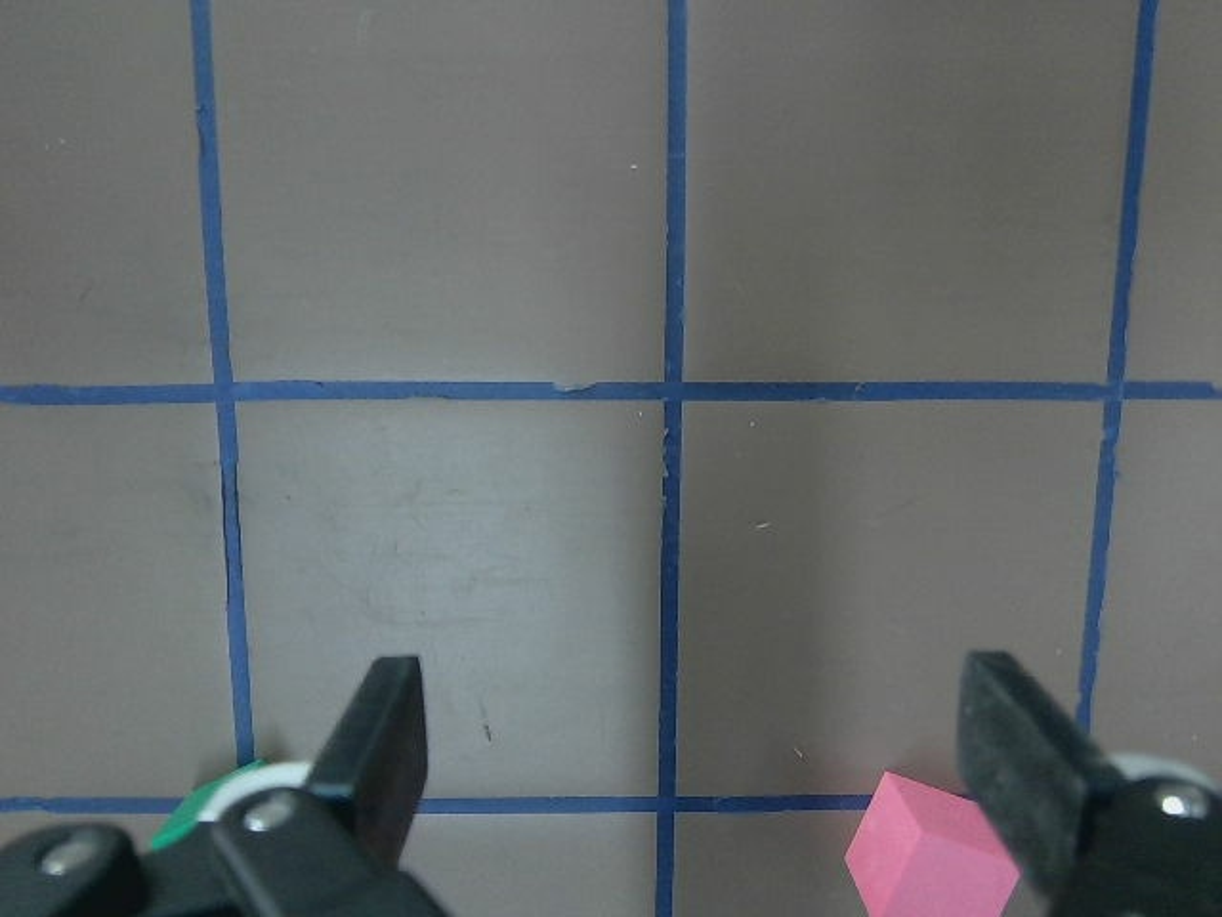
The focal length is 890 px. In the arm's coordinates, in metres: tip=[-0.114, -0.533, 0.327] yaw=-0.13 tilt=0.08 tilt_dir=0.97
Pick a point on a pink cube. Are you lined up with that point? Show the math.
Pink cube: pixel (927, 854)
Spot straight below the gripper: (638, 448)
Error right in the picture ≈ 0.140 m
Error up in the picture ≈ -0.203 m
Picture right, in the arm's axes = (cos(yaw), sin(yaw)) = (cos(-0.13), sin(-0.13)) = (0.992, -0.130)
Picture up, in the arm's axes = (-sin(yaw), cos(yaw)) = (0.130, 0.992)
Move = error right × picture right + error up × picture up = 0.140 × (0.992, -0.130) + (-0.203) × (0.130, 0.992) = (0.112, -0.220) m
New position = tip + move = (-0.114, -0.533) + (0.112, -0.220) = (-0.002, -0.753) m
Length of the move = √(0.112² + (-0.220)²) = 0.247 m
Lined up (within 0.02 m)? 0.247 ≥ 0.02, so no
